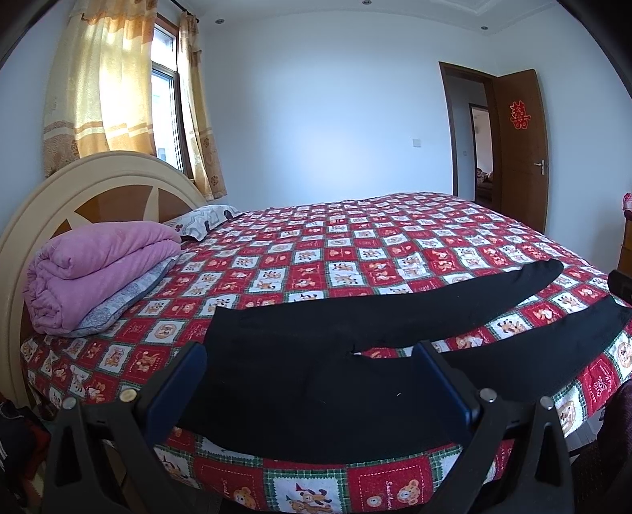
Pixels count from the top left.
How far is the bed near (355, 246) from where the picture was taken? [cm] About 77.5 cm.
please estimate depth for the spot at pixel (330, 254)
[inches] About 28.3 in.
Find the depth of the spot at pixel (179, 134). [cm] About 156.3 cm.
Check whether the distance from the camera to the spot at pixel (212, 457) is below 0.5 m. Yes.
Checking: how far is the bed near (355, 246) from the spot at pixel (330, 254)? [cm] About 10.2 cm.
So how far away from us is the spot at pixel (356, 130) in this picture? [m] About 2.200 m.
